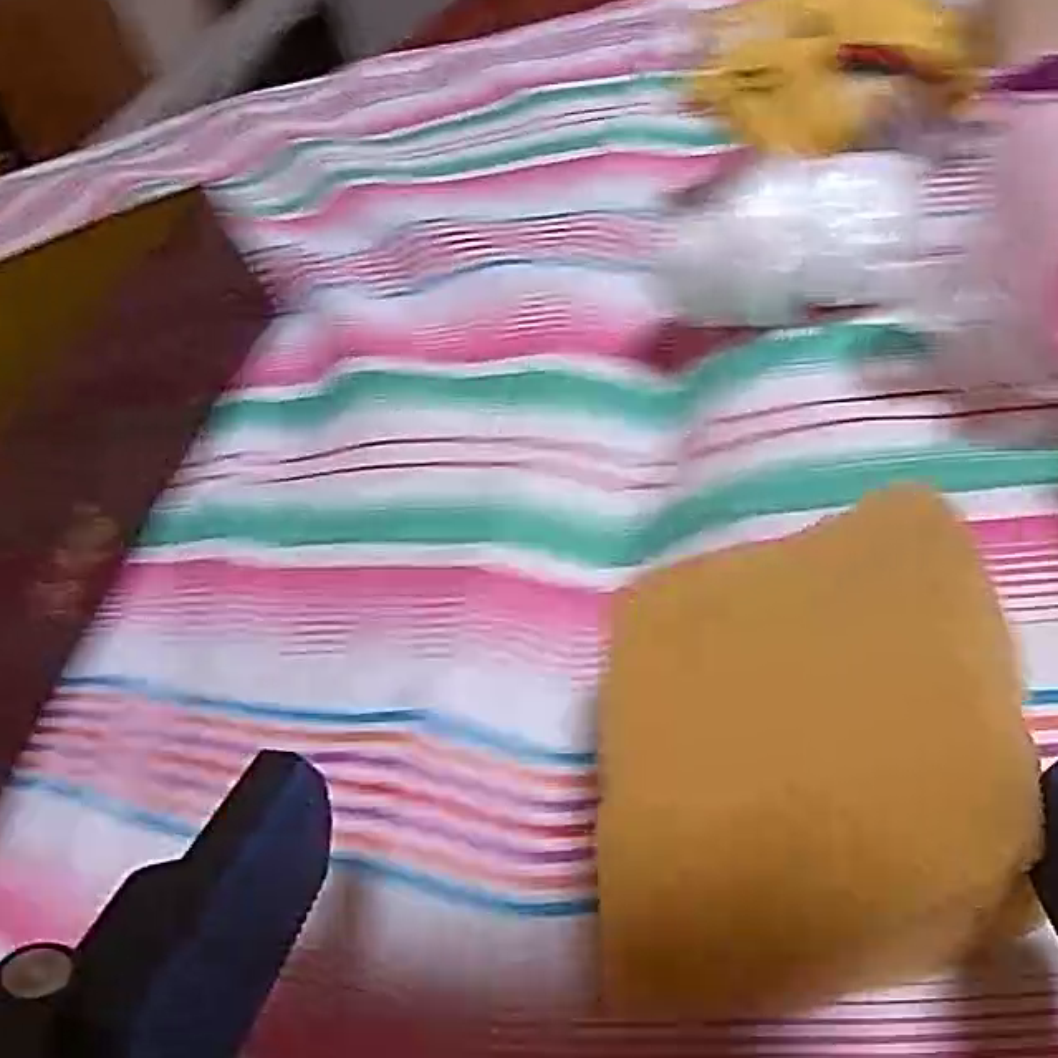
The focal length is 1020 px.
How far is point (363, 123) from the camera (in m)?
0.424
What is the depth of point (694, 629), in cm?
14.1
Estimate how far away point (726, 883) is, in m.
0.114
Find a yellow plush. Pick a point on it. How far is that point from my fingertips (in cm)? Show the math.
Where the fingertips would meet: at (678, 762), depth ≈ 12.9 cm
Yellow plush: at (820, 813), depth ≈ 11.1 cm
Forward = object depth − fingertip depth = 11.1 − 12.9 = -1.8 cm
Right of the fingertips ≈ 1.6 cm
Down from the fingertips ≈ 0.1 cm
Distance = √(forward² + right² + down²) = √((-1.8)² + 1.6² + 0.1²) = 2.4 cm
